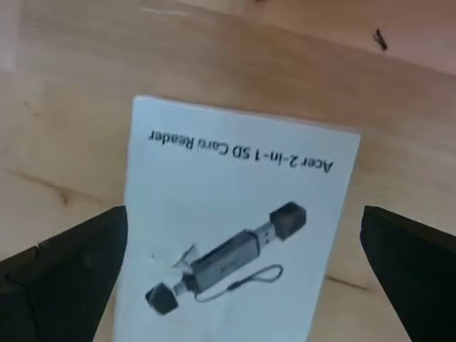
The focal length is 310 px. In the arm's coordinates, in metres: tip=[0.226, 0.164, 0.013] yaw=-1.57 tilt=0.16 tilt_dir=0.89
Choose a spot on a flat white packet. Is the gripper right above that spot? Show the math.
Flat white packet: pixel (237, 223)
Going straight down, the gripper lands at: (253, 200)
Gap right in the image ≈ -0.006 m
Gap up in the image ≈ -0.011 m
Image right, in the arm's axes = (cos(yaw), sin(yaw)) = (cos(-1.57), sin(-1.57)) = (0.001, -1.000)
Image up, in the arm's axes = (-sin(yaw), cos(yaw)) = (1.000, 0.001)
Move = gap right * image right + gap up * image up = -0.006 * (0.001, -1.000) + (-0.011) * (1.000, 0.001) = (-0.011, 0.006) m
Goal = tip + move = (0.226, 0.164) + (-0.011, 0.006) = (0.215, 0.170) m
Distance to move = sqrt((-0.011)^2 + 0.006^2) = 0.013 m
Lined up (within 0.02 m)? 0.013 < 0.02, so yes
